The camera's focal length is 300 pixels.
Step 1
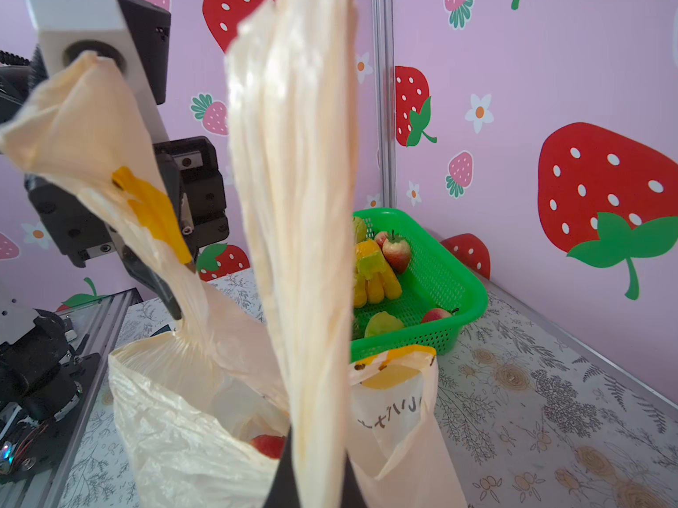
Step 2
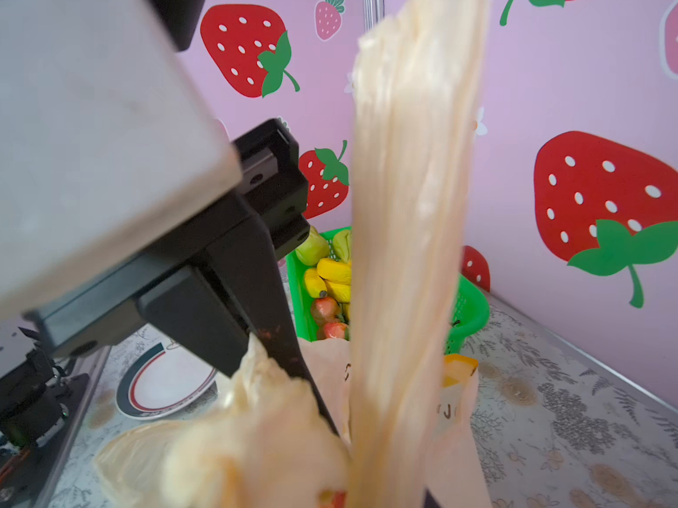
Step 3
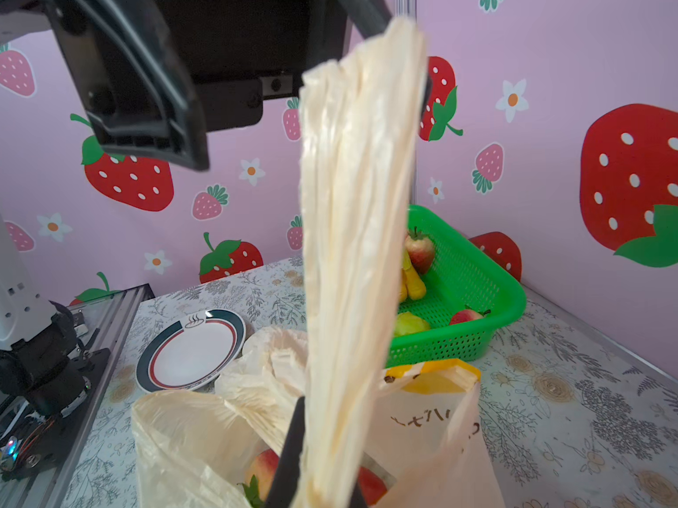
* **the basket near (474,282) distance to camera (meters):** 0.477
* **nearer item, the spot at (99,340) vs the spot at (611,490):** spot at (611,490)
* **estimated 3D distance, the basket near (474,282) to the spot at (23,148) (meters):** 0.861
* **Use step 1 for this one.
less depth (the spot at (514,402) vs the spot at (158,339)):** spot at (158,339)
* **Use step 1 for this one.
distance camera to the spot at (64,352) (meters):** 0.429
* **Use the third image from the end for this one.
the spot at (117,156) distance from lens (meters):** 0.096
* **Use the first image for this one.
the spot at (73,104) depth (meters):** 0.081
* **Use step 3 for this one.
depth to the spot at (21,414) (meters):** 0.393
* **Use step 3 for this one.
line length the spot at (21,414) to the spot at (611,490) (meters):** 0.713
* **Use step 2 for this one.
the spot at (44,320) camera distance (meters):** 0.078
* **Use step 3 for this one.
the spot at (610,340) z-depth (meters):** 0.456
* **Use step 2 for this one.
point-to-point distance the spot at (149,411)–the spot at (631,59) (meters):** 0.746
